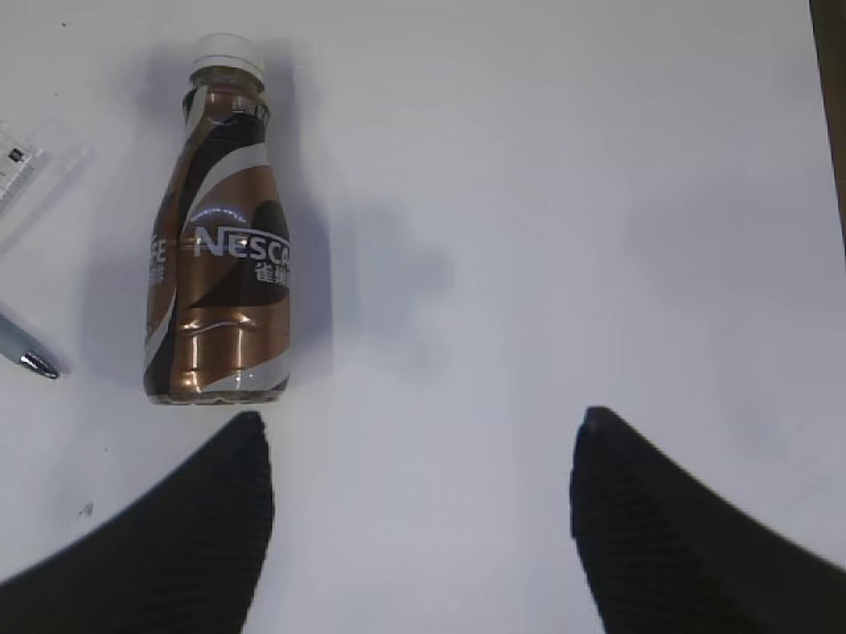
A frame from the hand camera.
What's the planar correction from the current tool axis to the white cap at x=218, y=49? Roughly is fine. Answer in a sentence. It's 8 cm to the left and 5 cm up in the gripper's frame.
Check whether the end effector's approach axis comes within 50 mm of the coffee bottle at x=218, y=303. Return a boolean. false
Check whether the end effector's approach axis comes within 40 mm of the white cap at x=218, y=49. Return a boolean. false
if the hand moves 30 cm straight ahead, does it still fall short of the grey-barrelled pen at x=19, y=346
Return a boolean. false
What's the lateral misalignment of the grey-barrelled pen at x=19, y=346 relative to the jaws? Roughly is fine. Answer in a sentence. To line the gripper up with the grey-barrelled pen at x=19, y=346, it needs to move 18 cm to the left.
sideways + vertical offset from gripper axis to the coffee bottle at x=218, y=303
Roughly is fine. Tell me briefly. Shift 8 cm to the left and 4 cm down.
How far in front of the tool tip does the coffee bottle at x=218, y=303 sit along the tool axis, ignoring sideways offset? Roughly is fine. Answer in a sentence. The remaining forward travel before the fingers are even with the coffee bottle at x=218, y=303 is 13 cm.
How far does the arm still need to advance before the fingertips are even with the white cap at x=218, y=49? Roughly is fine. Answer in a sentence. The remaining forward travel before the fingers are even with the white cap at x=218, y=49 is 21 cm.
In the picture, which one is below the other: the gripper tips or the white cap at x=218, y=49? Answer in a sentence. In the picture, the gripper tips are below the white cap at x=218, y=49.
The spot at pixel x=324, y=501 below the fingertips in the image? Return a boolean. True.
